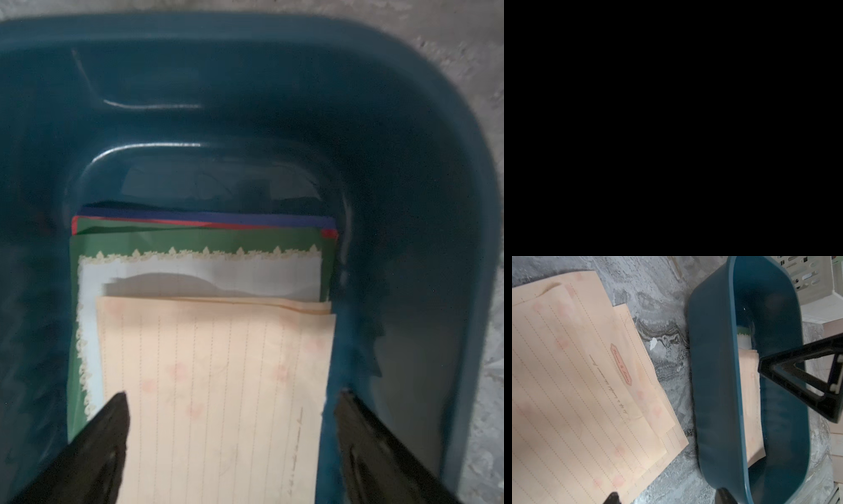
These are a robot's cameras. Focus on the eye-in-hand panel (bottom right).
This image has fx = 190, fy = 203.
Prompt: How far does the loose tan sheets @ (534, 392) lie from the point of view of this shot, in cm?
Response: 12.2

Prompt: what in-plane offset gets the end effector aligned with the loose tan sheets @ (534, 392) in the wrist cam view
[cm]
Response: left: 8.6 / up: 3.1

